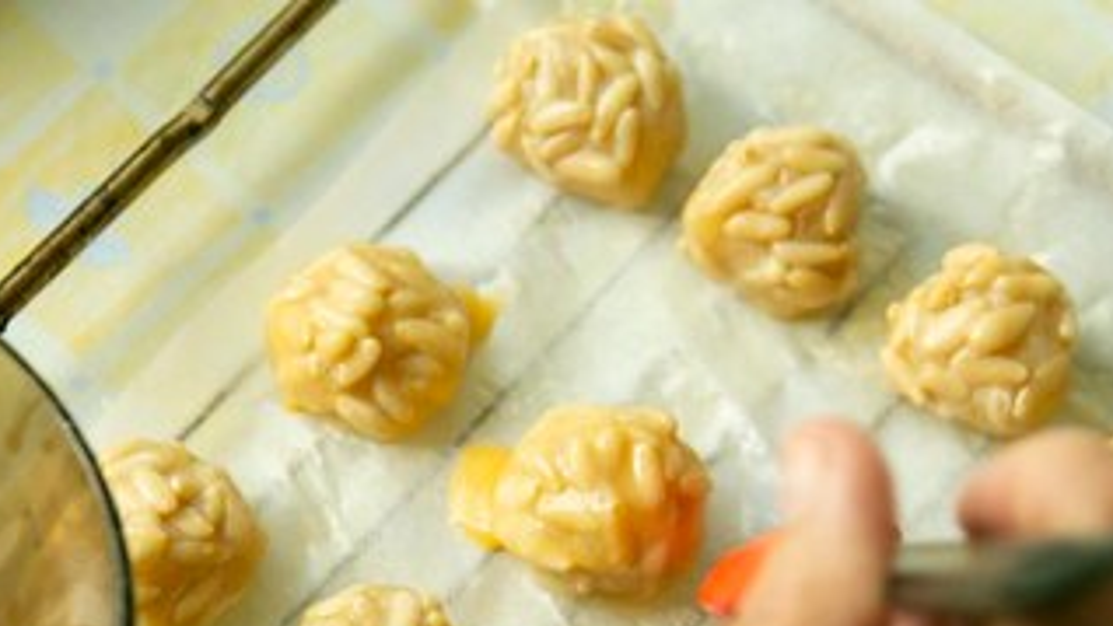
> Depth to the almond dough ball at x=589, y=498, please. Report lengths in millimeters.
Around 584 mm
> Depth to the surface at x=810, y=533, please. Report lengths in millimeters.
Around 432 mm
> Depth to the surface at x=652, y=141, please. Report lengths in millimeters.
Around 616 mm
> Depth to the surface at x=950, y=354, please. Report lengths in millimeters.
Around 598 mm
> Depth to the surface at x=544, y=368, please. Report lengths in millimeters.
Around 618 mm
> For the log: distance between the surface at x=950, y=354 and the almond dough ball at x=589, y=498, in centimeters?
Around 6.2 cm
